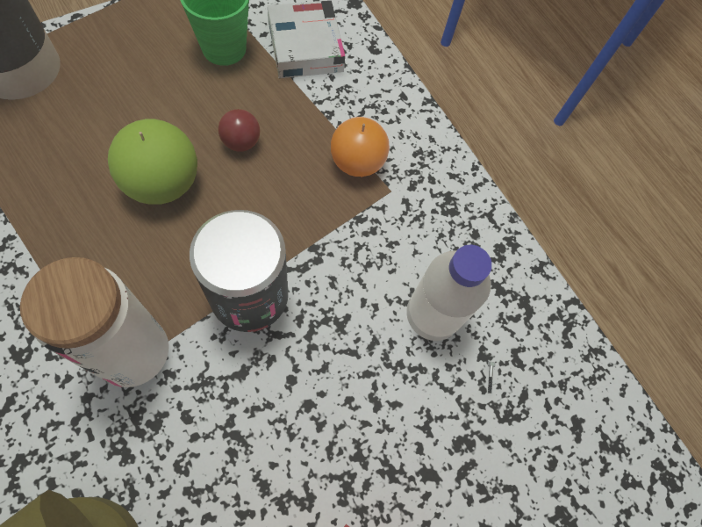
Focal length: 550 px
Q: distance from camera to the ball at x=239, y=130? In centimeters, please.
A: 55.1 centimeters
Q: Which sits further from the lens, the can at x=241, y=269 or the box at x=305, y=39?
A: the box
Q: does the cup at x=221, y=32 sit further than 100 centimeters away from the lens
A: no
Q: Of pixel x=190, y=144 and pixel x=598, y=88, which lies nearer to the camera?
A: pixel x=190, y=144
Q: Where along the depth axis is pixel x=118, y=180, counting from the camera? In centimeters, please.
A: 50.5 centimeters
